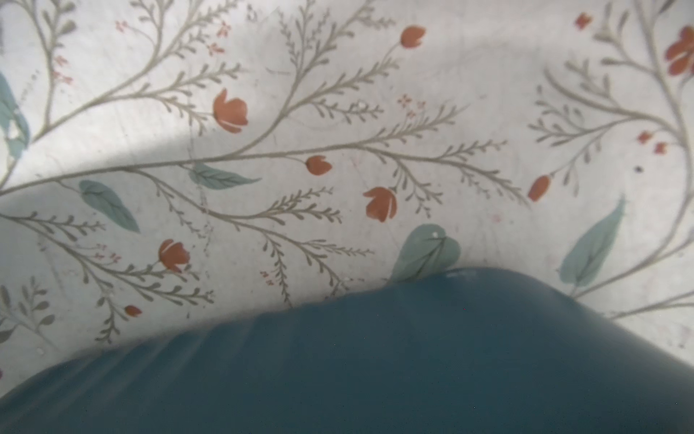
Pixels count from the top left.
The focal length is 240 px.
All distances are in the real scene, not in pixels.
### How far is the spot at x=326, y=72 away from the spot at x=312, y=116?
about 0.5 in

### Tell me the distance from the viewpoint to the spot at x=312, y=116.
about 3.1 in

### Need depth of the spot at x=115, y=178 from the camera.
about 3.3 in

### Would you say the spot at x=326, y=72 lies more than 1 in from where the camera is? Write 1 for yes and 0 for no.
1

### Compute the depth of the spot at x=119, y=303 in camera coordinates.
about 3.8 in

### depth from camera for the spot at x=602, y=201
about 3.2 in

